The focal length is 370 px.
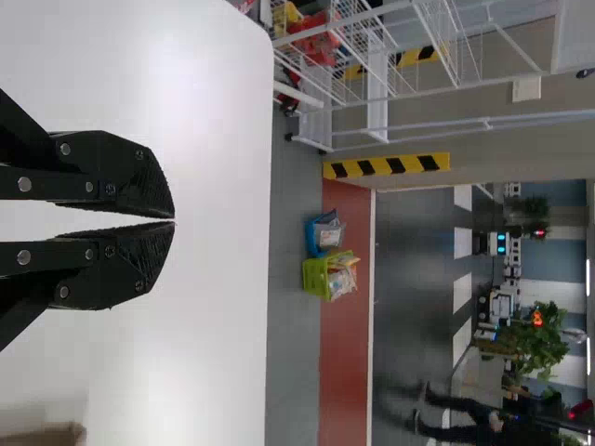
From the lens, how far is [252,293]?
61.6 cm

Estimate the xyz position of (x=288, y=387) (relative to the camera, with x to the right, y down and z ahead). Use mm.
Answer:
(-48, 979, 2109)

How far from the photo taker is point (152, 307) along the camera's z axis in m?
0.465

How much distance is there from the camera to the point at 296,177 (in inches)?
85.71

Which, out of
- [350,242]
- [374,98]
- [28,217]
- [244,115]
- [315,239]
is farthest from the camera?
[350,242]

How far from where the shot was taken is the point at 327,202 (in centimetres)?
250.1

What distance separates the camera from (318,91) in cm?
209.4

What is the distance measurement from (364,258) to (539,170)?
4.664 feet

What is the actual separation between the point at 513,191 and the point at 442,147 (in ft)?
42.746

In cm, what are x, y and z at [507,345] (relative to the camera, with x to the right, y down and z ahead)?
(448.2, 268.6, 771.3)

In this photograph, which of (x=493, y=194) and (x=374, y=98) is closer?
(x=374, y=98)

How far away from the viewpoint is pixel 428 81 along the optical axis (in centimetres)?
207.5

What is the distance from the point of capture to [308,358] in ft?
7.504

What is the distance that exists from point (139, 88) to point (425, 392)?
5157 millimetres

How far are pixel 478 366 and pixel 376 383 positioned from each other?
5682mm

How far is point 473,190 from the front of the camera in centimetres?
800.9

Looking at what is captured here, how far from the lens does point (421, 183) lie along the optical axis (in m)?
2.662

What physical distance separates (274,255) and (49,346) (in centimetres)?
163.9

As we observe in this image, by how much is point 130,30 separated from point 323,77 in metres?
1.945

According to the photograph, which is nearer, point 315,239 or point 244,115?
point 244,115

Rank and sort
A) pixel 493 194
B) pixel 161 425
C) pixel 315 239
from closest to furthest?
pixel 161 425 → pixel 315 239 → pixel 493 194

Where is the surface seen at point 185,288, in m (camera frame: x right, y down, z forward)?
(-0.155, 0.096, 0.507)

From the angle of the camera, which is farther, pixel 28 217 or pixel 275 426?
pixel 275 426
